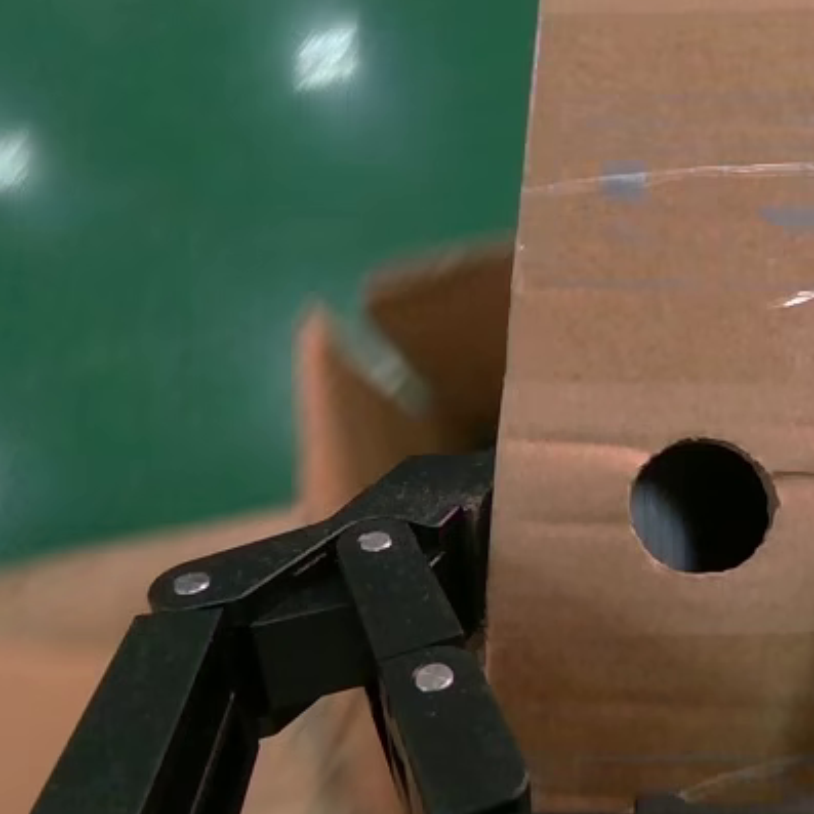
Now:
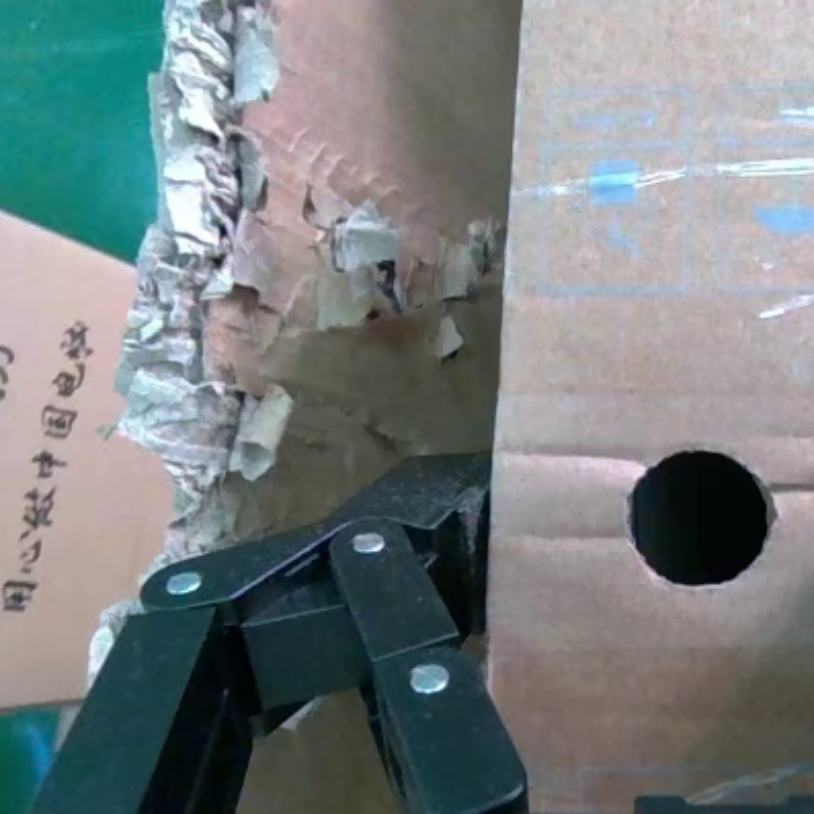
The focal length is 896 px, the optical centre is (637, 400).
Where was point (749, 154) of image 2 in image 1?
moved
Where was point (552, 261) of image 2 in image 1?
moved
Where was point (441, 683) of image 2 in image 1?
on the gripper
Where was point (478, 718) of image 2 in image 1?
on the gripper
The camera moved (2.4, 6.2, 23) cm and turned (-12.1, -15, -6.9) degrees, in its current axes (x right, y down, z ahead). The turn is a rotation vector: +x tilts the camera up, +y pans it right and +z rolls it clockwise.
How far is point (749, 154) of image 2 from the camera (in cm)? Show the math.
Same point in image 1: it moved, so can't triangulate
Estimated depth ≈ 13.4 cm
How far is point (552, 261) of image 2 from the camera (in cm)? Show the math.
Same point in image 1: it moved, so can't triangulate
Estimated depth ≈ 13.5 cm
